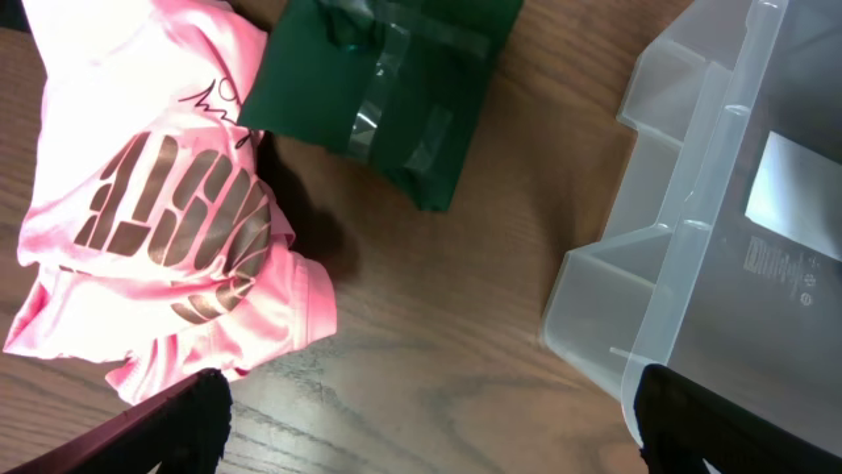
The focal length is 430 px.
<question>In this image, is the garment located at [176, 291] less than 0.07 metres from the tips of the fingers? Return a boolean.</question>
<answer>False</answer>
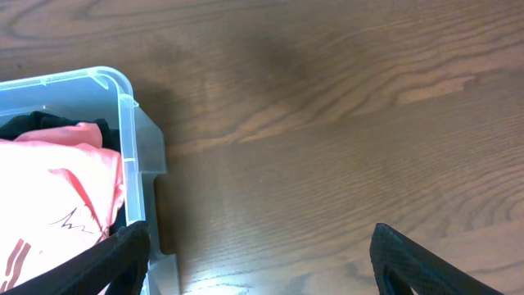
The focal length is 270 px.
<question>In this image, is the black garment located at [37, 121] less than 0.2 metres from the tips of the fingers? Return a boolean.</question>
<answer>False</answer>
